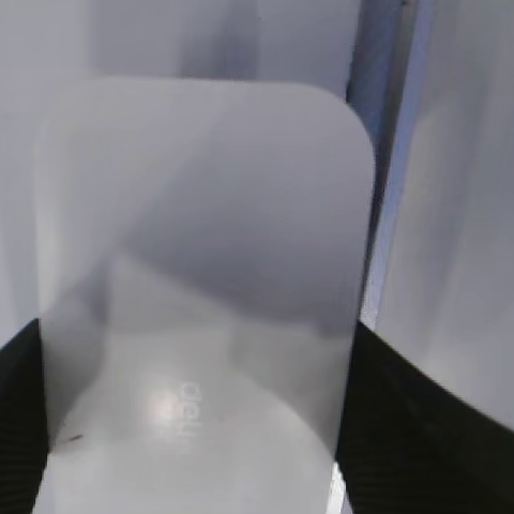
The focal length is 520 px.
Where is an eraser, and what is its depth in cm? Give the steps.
Position in the image: (203, 214)
Edges: (43, 296), (358, 296)
Apparent size = 358 − 43 = 315 px
Actual size ≈ 5.9 cm
Distance from the camera = focal length × actual size ÷ apparent size = 520 × 5.9 ÷ 315 = 9.7 cm
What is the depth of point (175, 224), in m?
0.095
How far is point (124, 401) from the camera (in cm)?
10.5
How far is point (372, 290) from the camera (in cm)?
16.7
